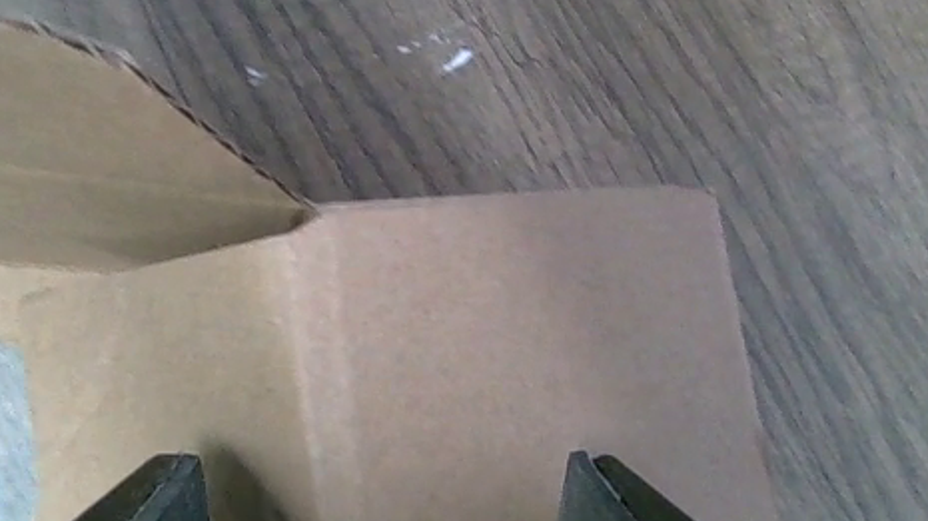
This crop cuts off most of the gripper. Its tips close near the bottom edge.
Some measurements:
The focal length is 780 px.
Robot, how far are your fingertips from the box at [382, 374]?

16 mm.

